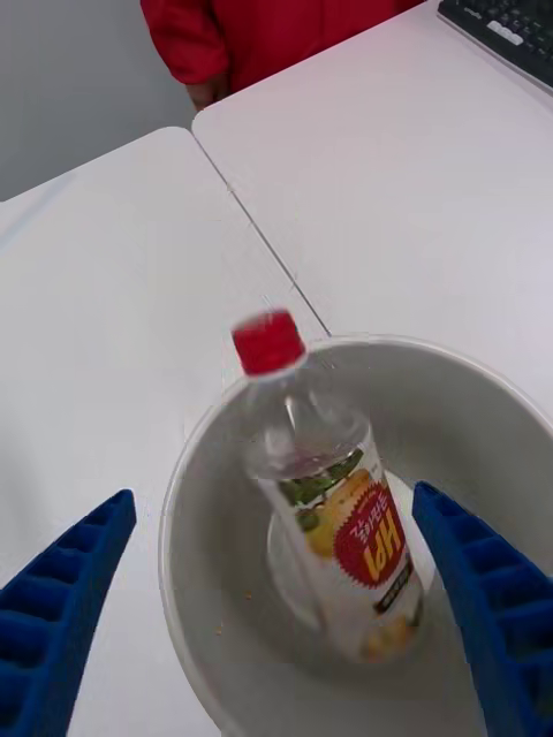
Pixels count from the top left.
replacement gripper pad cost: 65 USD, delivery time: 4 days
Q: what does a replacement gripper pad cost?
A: A replacement gripper pad costs 65 USD.
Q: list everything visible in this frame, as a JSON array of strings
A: ["clear bottle with red cap", "grey round bin", "white tables", "black keyboard", "person in red clothing", "blue gripper fingers"]
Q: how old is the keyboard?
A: can't tell from a photo
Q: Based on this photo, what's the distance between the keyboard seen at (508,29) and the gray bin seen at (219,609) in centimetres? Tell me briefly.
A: About 80.7 cm, straight-line.
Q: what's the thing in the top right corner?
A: a black keyboard
